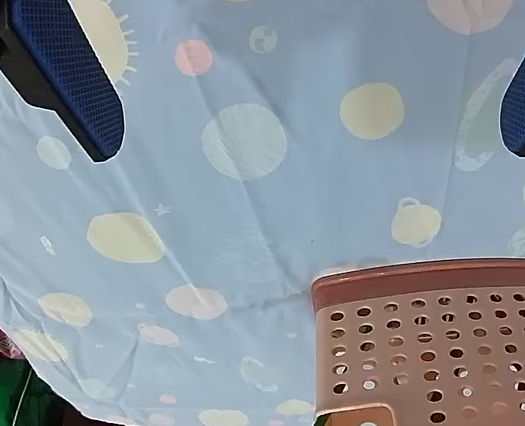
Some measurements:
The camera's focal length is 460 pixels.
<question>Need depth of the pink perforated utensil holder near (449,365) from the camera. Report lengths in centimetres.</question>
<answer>around 25.7cm</answer>
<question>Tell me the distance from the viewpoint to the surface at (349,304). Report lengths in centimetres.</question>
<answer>around 31.2cm</answer>
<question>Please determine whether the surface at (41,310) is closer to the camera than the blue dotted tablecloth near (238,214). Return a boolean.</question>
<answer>false</answer>
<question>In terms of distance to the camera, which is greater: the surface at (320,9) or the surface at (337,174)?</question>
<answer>the surface at (337,174)</answer>
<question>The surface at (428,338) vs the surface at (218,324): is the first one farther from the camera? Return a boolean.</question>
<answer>false</answer>
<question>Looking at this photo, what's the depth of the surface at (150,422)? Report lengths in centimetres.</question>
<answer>around 54.5cm</answer>
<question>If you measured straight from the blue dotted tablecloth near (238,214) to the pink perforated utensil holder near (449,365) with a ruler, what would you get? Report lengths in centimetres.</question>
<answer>around 16.0cm</answer>
